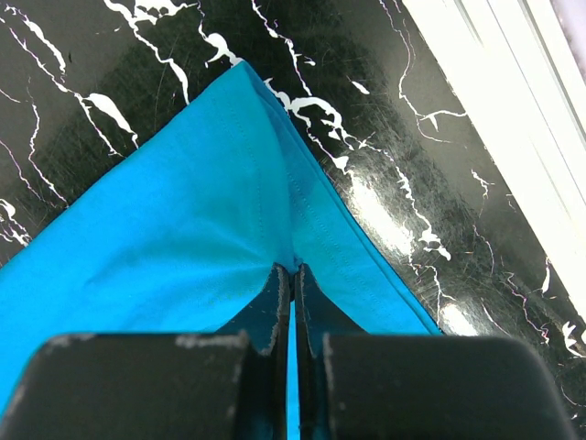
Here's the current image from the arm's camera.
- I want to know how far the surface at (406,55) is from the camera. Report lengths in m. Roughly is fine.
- 0.17 m.
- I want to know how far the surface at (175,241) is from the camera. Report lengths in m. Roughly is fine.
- 0.21 m.
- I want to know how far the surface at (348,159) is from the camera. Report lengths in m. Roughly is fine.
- 0.20 m.
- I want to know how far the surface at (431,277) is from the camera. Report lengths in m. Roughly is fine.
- 0.23 m.
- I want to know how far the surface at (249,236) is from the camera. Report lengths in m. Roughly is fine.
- 0.19 m.
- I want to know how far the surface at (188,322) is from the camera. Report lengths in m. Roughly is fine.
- 0.23 m.
